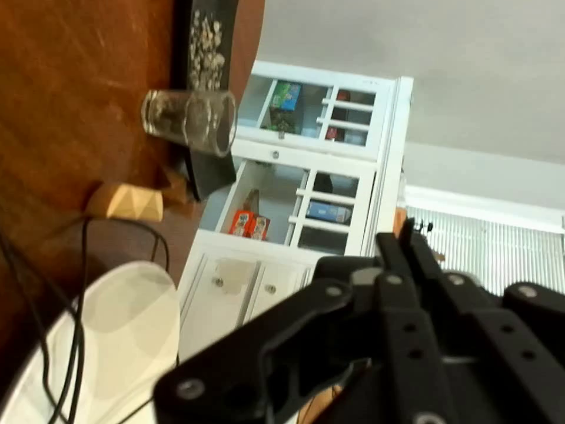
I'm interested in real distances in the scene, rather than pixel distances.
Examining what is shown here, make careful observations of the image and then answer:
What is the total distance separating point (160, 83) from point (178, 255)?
0.189 metres

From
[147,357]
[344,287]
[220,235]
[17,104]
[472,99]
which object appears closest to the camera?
[344,287]

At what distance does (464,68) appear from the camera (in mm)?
2149

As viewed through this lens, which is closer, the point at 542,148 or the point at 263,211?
the point at 263,211

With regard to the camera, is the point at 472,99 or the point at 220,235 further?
the point at 472,99

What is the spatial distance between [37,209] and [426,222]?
2.541 m

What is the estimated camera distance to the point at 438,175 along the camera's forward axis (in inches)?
106.67

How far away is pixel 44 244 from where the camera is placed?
10.94 inches

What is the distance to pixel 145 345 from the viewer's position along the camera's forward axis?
39.4 centimetres

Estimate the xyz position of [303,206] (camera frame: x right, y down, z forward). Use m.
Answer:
(0.100, -0.023, 2.023)

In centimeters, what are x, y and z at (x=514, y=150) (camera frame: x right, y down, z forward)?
(146.4, -39.0, 262.0)

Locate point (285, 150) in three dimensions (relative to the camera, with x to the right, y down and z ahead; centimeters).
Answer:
(1.9, -31.2, 219.7)

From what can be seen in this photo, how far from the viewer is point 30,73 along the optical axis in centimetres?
24.2

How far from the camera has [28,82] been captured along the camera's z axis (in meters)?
0.242

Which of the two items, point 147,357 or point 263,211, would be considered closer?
point 147,357

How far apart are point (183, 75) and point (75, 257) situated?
0.181 meters

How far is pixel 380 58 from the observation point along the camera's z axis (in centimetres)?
226.9

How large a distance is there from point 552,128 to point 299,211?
156.3 cm

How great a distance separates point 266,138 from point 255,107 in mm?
327

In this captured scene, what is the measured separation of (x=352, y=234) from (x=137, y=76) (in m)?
1.687

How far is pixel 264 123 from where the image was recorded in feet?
7.907

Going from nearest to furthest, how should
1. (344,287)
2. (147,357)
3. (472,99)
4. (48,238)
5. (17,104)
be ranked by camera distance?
1. (344,287)
2. (17,104)
3. (48,238)
4. (147,357)
5. (472,99)

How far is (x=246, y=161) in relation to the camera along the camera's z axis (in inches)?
86.18
